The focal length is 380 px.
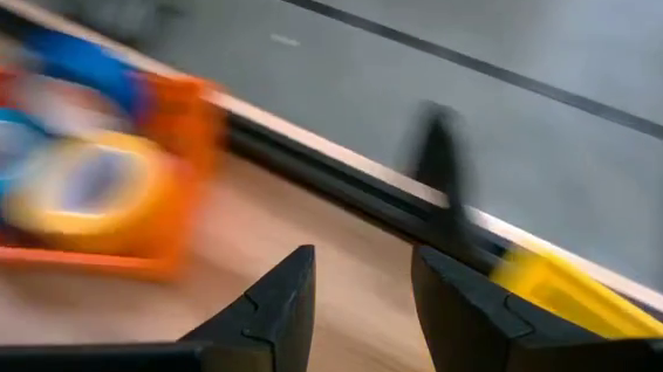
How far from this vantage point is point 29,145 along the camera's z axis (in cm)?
19.4

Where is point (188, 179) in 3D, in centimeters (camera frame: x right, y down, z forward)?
(-7.3, -0.3, 19.5)

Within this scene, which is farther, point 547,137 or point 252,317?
point 547,137

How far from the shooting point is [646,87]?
1329mm

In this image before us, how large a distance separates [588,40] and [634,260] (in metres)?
0.805

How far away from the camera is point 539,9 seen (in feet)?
4.827

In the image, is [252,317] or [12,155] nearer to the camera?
[252,317]

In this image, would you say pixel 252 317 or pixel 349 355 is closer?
pixel 252 317

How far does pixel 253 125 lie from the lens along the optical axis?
0.246 metres

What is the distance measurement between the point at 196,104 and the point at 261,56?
144.8cm

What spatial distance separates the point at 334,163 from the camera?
0.234 metres

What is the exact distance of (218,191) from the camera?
0.791 feet

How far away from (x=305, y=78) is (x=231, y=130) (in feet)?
4.263

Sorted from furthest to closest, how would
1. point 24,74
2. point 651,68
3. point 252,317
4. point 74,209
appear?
point 651,68 → point 24,74 → point 74,209 → point 252,317

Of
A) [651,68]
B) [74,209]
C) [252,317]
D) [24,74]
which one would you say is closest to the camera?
[252,317]

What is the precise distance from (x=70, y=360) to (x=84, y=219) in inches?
6.44

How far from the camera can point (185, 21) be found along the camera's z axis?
1611 mm

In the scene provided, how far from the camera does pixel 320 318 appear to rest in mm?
200

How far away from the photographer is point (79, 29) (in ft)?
1.028

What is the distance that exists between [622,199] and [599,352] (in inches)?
59.23

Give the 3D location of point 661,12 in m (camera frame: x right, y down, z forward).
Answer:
(1.172, -0.619, 1.347)

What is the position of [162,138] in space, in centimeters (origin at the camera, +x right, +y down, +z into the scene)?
(-9.2, -2.6, 20.7)

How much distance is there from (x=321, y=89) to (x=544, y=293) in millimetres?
1371
